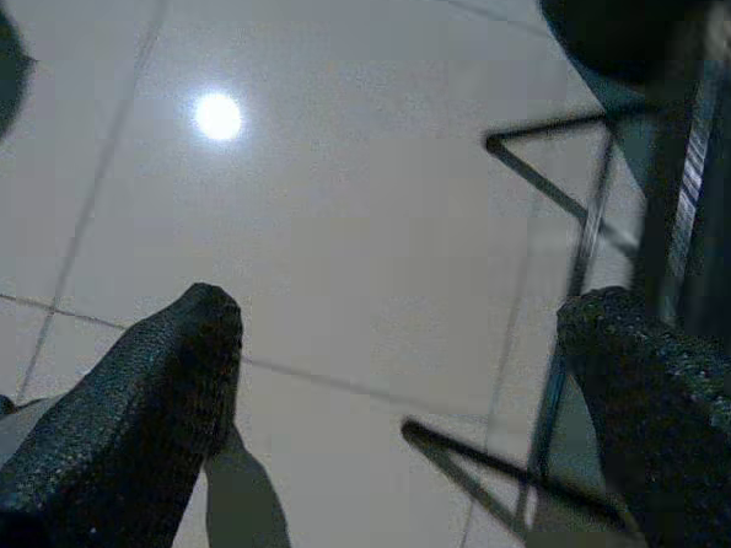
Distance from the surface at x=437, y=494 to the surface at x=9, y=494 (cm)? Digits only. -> 67.3
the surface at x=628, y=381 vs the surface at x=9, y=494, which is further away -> surface at x=628, y=381
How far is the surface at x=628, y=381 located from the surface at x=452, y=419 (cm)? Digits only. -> 62.5
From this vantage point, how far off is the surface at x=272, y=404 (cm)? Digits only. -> 64.0
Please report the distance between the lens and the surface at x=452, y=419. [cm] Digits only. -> 67.1
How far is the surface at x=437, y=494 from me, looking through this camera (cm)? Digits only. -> 65.7
